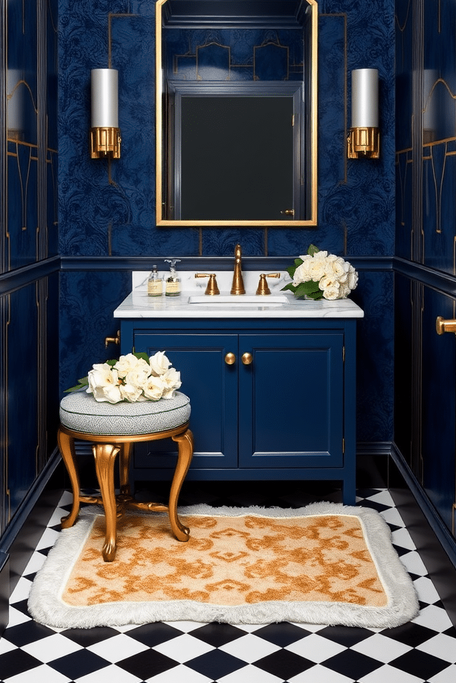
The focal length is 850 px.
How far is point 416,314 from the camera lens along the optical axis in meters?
3.15

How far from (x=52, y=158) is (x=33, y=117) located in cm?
44

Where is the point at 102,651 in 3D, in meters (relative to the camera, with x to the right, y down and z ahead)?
(-0.33, 0.80, 2.26)

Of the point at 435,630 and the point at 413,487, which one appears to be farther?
the point at 413,487

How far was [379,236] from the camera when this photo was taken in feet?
11.9

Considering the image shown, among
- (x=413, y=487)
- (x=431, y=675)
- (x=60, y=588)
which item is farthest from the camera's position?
(x=413, y=487)

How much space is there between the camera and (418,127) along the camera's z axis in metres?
3.02

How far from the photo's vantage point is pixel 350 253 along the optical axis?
3.64 metres

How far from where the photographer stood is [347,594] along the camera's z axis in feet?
8.33

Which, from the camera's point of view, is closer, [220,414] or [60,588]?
[60,588]

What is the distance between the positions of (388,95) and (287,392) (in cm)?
137

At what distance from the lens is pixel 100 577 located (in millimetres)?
2666

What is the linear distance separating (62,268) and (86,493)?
37.9 inches

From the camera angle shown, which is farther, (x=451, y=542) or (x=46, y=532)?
(x=46, y=532)

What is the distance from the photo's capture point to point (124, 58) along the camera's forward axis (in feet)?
11.6

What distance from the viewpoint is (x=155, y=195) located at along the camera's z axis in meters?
3.60

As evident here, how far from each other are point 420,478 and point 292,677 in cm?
110

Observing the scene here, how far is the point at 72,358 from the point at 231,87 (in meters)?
1.34

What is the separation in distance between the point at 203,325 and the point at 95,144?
3.08 ft

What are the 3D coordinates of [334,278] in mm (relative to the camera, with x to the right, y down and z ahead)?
(422, -252, 3354)

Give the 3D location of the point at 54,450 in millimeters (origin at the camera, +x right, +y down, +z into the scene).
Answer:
(-703, 440, 3463)

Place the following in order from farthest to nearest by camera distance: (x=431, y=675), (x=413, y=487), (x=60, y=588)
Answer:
(x=413, y=487)
(x=60, y=588)
(x=431, y=675)

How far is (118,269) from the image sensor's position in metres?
3.65
